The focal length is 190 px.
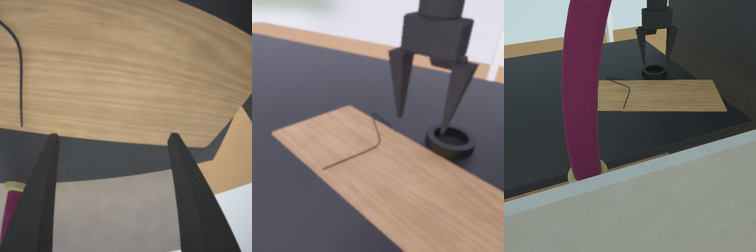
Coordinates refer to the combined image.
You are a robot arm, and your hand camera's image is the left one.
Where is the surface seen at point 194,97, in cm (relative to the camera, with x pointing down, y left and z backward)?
(-3.7, -9.4, -24.3)

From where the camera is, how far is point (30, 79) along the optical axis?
0.625 ft

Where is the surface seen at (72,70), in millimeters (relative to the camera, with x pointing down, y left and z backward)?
(-60, 58, -191)

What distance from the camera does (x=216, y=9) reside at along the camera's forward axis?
15.0cm

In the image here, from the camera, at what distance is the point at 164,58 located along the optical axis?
0.193 m

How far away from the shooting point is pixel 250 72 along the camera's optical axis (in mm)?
217

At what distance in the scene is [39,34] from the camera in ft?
0.501

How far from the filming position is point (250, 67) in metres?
0.210

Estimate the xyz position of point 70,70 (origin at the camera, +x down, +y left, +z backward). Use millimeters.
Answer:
(-60, 60, -190)

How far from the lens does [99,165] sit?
35.4 cm

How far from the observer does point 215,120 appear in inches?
11.32

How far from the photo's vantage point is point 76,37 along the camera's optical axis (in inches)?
6.39
